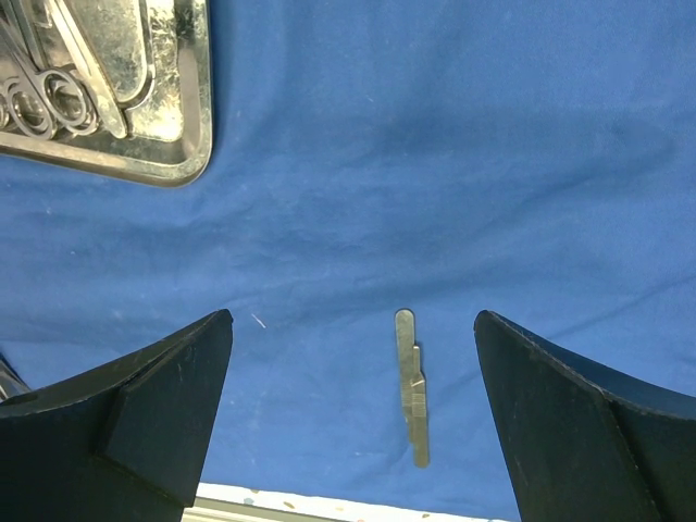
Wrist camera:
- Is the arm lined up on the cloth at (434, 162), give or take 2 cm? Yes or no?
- no
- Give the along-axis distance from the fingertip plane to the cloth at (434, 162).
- 3.5 in in the pointing direction.
